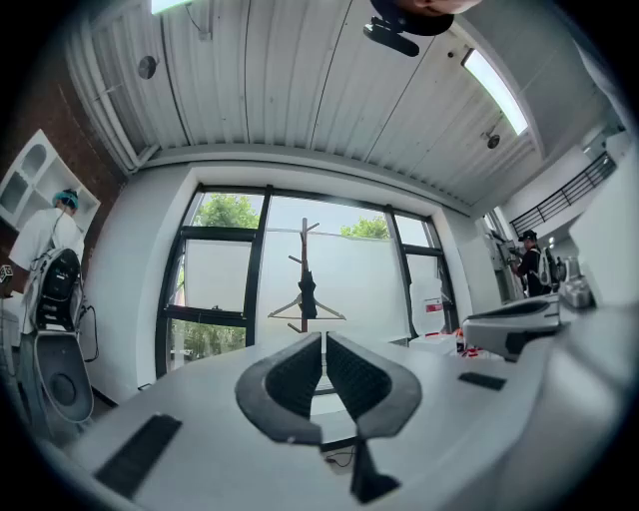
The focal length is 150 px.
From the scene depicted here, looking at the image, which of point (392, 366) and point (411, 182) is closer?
point (392, 366)

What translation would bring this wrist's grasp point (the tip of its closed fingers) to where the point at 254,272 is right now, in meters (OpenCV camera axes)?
(-0.614, 0.099, 1.177)

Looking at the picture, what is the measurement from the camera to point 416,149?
143.1 cm

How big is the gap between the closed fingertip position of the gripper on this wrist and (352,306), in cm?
146.5

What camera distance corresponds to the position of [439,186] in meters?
1.919

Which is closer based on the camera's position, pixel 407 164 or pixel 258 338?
pixel 258 338

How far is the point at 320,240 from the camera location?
1659 mm

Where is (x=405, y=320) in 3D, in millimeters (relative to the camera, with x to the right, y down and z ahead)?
(963, 740, 1505)

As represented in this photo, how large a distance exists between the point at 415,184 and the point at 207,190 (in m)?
2.825

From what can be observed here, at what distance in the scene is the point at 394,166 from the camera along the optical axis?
1.712m

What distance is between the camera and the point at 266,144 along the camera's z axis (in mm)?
1439

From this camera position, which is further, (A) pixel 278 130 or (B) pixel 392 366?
(A) pixel 278 130

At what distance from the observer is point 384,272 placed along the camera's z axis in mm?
1682

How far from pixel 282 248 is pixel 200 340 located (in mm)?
1244

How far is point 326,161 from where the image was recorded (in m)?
1.530

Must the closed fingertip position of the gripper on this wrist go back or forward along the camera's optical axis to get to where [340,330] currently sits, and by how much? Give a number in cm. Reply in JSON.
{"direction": "forward", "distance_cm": 124.4}

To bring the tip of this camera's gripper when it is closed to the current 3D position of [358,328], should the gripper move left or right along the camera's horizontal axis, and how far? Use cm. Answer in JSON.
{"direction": "right", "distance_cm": 36.9}

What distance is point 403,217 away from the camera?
85.59 inches

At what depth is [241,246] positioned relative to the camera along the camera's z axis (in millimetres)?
1473

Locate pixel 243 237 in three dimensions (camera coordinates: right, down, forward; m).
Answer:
(-0.782, -0.192, 1.401)

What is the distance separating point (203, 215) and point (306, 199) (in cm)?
128.4

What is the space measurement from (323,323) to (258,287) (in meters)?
0.693

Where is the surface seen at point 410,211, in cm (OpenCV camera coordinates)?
(141.6, -71.5, 212.3)

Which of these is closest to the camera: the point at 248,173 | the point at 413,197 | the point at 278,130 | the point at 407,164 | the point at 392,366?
the point at 392,366

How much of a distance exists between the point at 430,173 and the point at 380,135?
1.011 meters

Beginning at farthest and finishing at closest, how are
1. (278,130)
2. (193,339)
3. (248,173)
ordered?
(248,173) > (278,130) > (193,339)

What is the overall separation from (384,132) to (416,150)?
506mm
